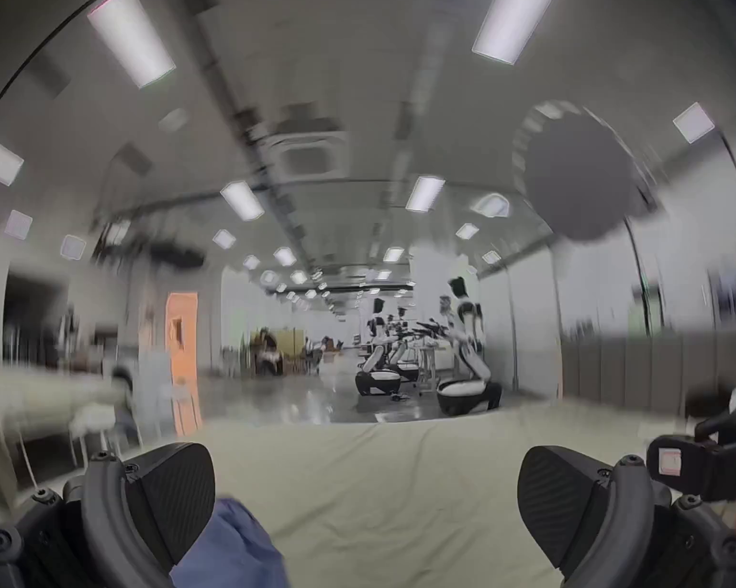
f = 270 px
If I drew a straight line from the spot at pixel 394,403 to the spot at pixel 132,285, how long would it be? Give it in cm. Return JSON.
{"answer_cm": 768.1}
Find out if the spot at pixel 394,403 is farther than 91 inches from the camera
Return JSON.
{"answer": true}
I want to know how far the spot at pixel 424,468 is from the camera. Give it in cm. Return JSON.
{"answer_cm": 74.3}
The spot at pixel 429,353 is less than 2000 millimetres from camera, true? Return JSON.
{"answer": false}
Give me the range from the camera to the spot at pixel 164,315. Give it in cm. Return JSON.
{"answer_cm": 670.3}
